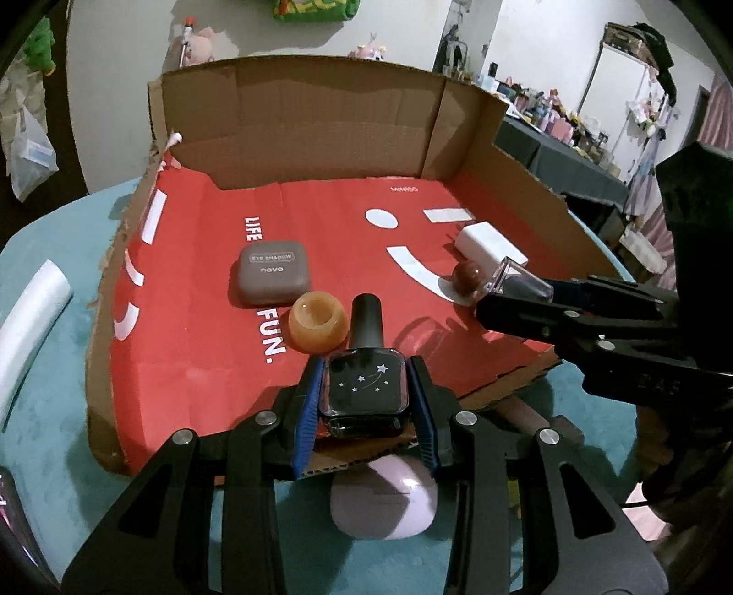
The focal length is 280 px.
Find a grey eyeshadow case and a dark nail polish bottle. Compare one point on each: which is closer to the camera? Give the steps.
Grey eyeshadow case: at (270, 279), depth ≈ 17.0 cm
Dark nail polish bottle: at (364, 387), depth ≈ 10.4 cm
Compare the depths: 10.4 < 17.0
Closer to the camera: dark nail polish bottle
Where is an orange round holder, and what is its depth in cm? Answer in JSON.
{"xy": [317, 323], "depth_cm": 16.0}
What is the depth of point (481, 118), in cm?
28.3
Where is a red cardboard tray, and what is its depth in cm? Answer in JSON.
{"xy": [192, 330], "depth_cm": 14.4}
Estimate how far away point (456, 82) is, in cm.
23.8
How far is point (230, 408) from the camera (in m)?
0.129
